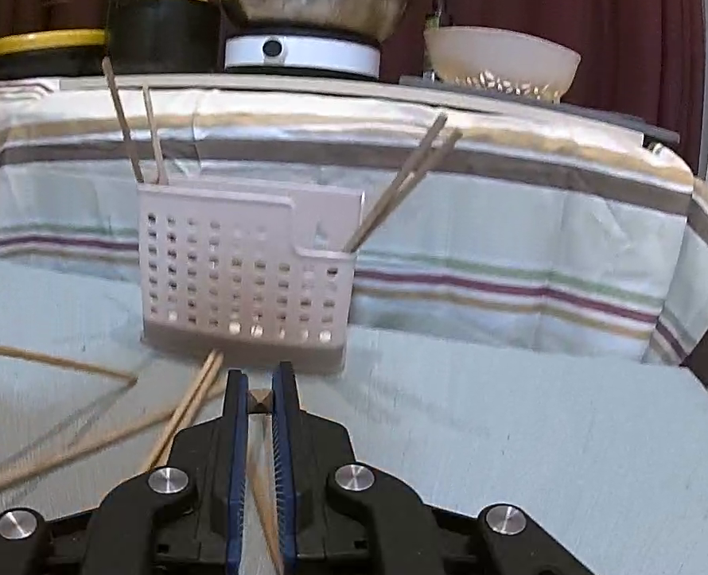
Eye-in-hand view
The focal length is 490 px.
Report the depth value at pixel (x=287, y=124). That's 54.3 centimetres.
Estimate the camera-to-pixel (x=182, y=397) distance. About 34.4 centimetres from the camera.
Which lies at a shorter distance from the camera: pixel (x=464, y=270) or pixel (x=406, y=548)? pixel (x=406, y=548)
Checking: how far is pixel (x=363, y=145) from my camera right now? That's 53.2 centimetres.
